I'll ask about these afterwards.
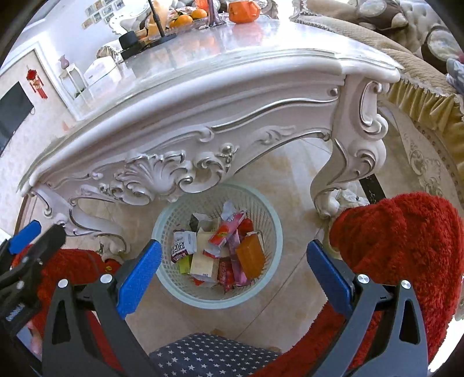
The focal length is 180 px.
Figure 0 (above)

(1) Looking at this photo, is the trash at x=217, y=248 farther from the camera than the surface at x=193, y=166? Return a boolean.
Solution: true
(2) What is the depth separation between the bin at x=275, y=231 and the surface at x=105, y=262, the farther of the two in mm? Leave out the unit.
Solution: 141
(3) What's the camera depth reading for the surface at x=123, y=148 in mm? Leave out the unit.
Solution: 187
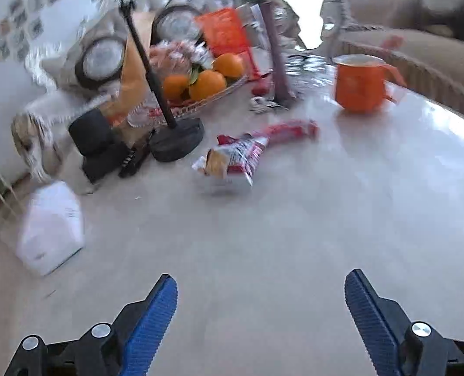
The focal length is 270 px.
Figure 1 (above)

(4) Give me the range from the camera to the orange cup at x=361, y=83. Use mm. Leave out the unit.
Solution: 336
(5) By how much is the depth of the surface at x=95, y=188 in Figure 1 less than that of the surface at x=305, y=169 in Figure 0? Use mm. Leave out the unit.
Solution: 158
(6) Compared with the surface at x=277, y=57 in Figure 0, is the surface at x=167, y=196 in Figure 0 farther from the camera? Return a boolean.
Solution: true
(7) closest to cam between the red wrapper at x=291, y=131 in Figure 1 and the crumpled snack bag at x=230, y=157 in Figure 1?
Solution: crumpled snack bag
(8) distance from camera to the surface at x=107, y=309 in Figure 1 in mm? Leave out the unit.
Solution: 227
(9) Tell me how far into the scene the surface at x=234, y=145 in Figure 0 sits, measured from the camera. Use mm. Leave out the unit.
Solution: 242
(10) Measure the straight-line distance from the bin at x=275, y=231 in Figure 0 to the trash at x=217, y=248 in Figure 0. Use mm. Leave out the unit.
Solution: 109
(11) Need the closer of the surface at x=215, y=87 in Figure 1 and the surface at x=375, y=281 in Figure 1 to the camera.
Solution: surface at x=375, y=281 in Figure 1
